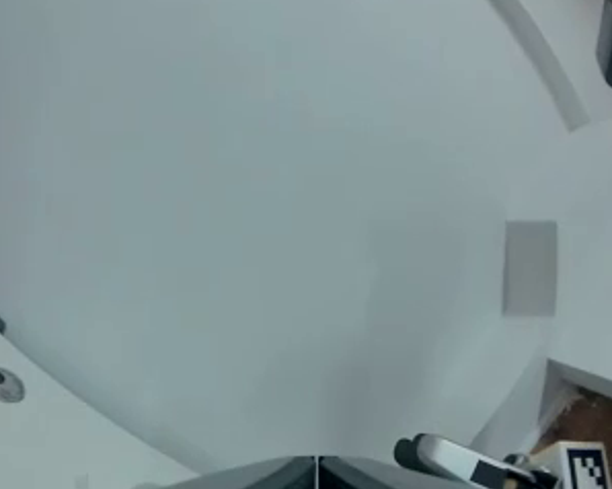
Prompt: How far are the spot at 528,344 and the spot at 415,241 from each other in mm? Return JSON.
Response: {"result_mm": 362}

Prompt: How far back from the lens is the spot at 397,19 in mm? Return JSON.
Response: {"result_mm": 656}

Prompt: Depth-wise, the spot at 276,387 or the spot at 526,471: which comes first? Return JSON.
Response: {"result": "spot at 526,471"}

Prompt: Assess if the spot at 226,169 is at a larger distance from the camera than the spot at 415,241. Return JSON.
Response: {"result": false}

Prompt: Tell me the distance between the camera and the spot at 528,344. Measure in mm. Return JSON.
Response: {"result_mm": 592}

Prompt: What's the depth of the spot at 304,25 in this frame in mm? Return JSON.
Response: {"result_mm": 594}

